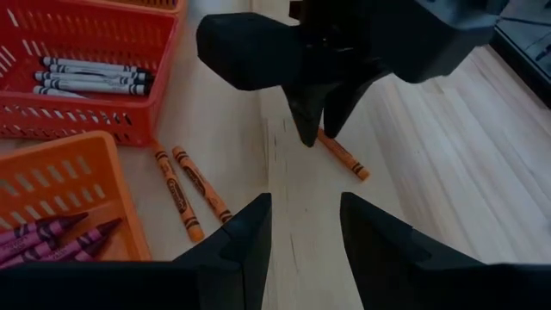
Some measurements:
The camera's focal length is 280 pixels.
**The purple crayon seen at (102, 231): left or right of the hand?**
Left.

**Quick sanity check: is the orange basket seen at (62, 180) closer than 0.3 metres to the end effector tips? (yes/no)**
Yes.

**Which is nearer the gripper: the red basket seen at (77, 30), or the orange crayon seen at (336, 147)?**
The orange crayon.

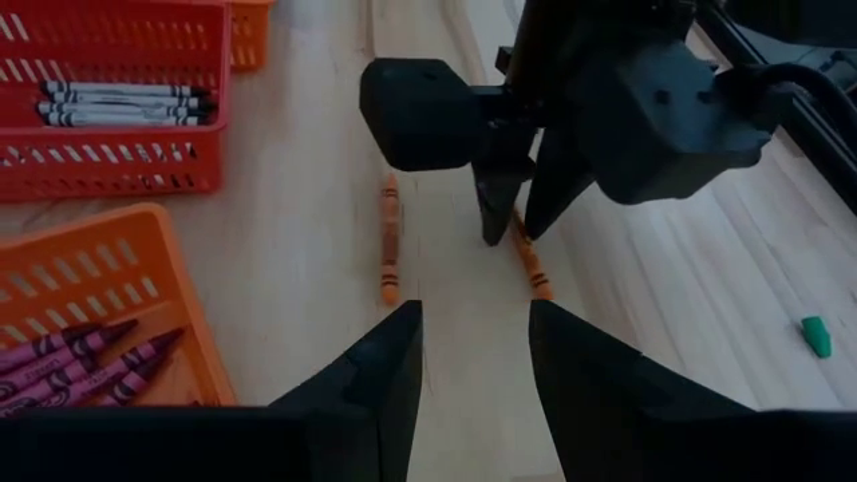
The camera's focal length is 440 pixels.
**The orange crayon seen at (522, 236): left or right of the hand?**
Right.

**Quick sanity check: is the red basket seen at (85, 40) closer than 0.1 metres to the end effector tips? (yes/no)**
No.

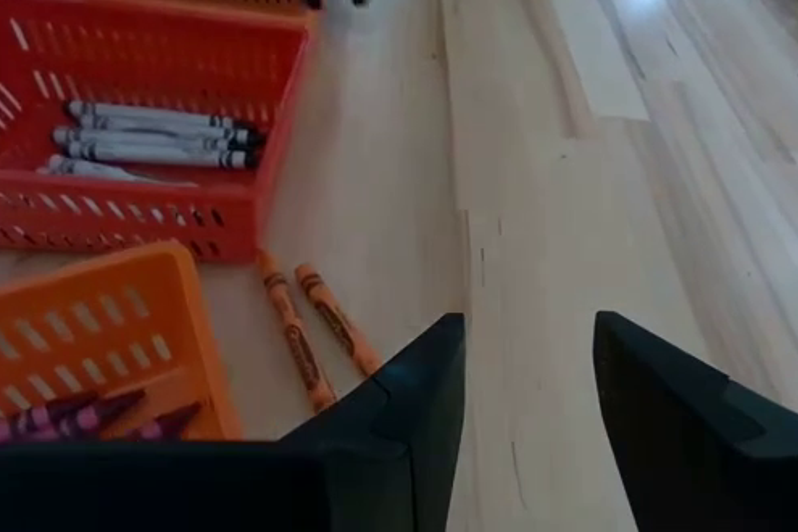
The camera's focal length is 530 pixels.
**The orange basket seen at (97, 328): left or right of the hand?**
Left.

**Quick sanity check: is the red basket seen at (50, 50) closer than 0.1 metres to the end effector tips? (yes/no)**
No.

